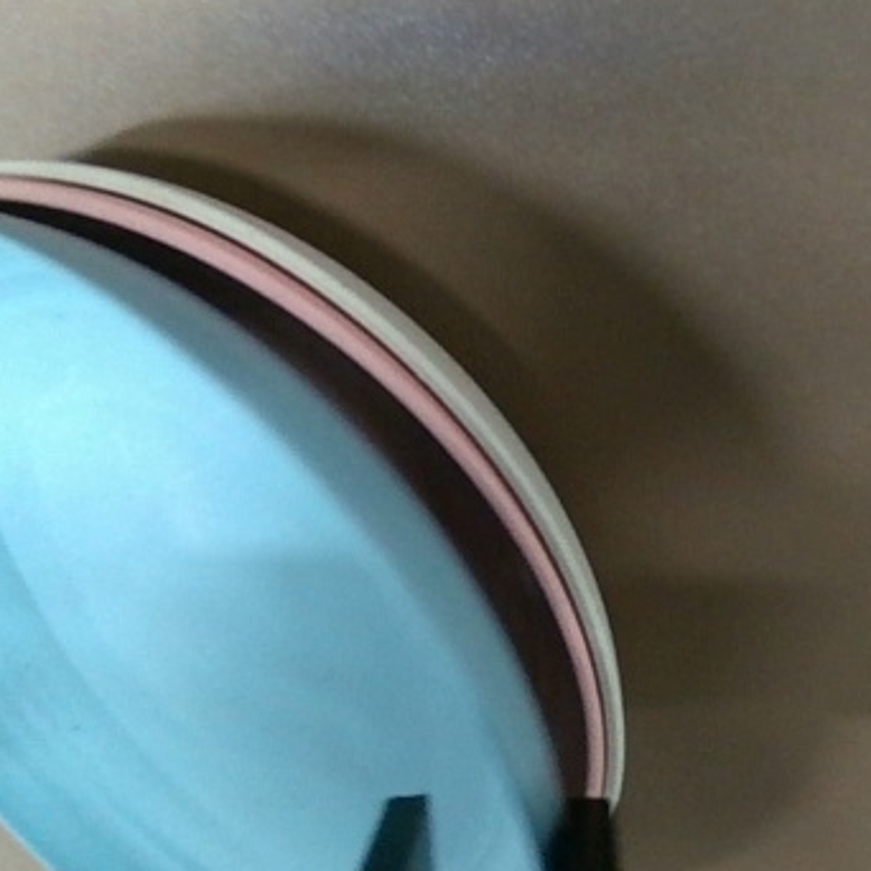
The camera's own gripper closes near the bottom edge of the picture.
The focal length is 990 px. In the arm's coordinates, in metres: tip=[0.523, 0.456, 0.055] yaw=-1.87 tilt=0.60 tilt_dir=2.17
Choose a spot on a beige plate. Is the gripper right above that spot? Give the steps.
Beige plate: pixel (462, 390)
Going straight down, the gripper lands at: (600, 658)
Gap right in the image ≈ -0.012 m
Gap up in the image ≈ 0.074 m
Image right, in the arm's axes = (cos(yaw), sin(yaw)) = (cos(-1.87), sin(-1.87)) = (-0.295, -0.956)
Image up, in the arm's axes = (-sin(yaw), cos(yaw)) = (0.956, -0.295)
Move = gap right × image right + gap up × image up = -0.012 × (-0.295, -0.956) + 0.074 × (0.956, -0.295) = (0.074, -0.010) m
New position = tip + move = (0.523, 0.456) + (0.074, -0.010) = (0.597, 0.446) m
Distance to move = √(0.074² + (-0.010)²) = 0.075 m
Lined up (within 0.02 m)? 0.075 ≥ 0.02, so no
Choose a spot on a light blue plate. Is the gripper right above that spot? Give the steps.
Light blue plate: pixel (146, 587)
Going straight down, the gripper lands at: (600, 658)
Gap right in the image ≈ -0.091 m
Gap up in the image ≈ 0.012 m
Image right, in the arm's axes = (cos(yaw), sin(yaw)) = (cos(-1.87), sin(-1.87)) = (-0.295, -0.956)
Image up, in the arm's axes = (-sin(yaw), cos(yaw)) = (0.956, -0.295)
Move = gap right × image right + gap up × image up = -0.091 × (-0.295, -0.956) + 0.012 × (0.956, -0.295) = (0.038, 0.083) m
New position = tip + move = (0.523, 0.456) + (0.038, 0.083) = (0.561, 0.539) m
Distance to move = √(0.038² + 0.083²) = 0.091 m
Lined up (within 0.02 m)? 0.091 ≥ 0.02, so no
